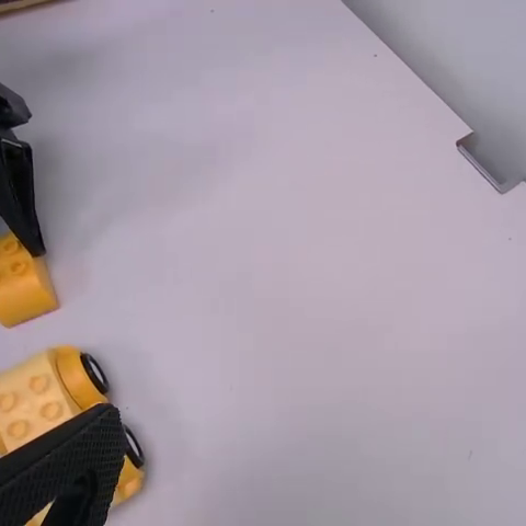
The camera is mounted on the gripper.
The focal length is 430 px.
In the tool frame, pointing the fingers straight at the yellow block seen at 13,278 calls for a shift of 19.4 cm left and 4.8 cm down.
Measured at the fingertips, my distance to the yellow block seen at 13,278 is 25.7 cm.
